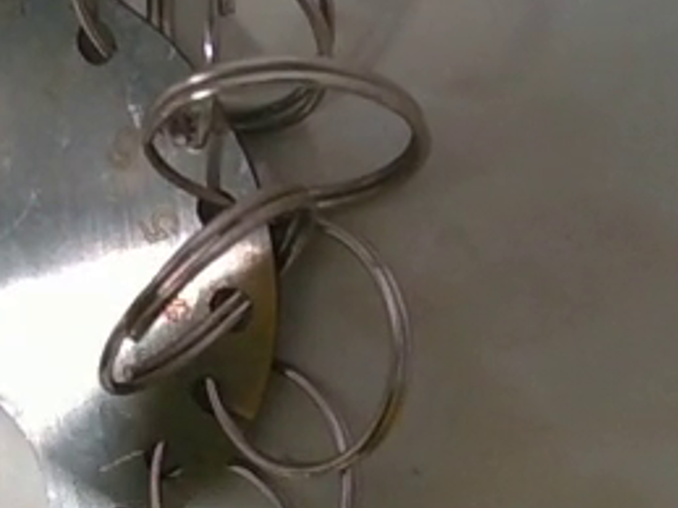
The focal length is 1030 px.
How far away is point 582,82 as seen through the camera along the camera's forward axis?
8.4cm

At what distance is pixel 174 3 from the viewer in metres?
0.093

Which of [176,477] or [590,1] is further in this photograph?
[176,477]

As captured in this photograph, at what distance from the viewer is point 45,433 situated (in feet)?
0.359

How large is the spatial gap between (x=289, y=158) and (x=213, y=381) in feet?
0.074

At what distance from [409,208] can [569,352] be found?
17 mm

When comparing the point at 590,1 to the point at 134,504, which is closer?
the point at 590,1

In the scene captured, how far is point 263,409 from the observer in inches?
3.92

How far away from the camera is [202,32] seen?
0.093m

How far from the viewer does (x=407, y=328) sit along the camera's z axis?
93 mm

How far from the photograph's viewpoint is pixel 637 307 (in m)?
0.086

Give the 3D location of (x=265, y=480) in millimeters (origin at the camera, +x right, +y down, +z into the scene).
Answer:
(-7, 22, 101)

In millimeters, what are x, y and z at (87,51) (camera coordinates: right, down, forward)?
(-24, -20, 96)

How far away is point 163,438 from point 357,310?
0.025m

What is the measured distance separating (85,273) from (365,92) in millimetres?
35

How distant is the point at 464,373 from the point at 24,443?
50 millimetres

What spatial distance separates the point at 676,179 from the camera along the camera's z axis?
0.083 meters

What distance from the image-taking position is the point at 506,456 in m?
0.093

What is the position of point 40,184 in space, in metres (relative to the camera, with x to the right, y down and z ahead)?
(-0.030, -0.007, 0.101)
